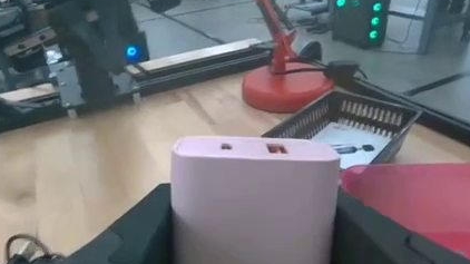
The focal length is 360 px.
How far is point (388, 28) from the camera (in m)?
3.512
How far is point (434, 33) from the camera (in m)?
3.379
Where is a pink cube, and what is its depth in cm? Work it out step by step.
Position in the image: (255, 228)
Endpoints: (174, 227), (332, 235)
Apparent size = √((332 - 174)² + (235 - 227)²) = 158 px
True size ≈ 3.8 cm
Depth = focal length · true size / apparent size = 360 · 3.8 / 158 = 8.7 cm
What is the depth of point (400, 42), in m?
3.367
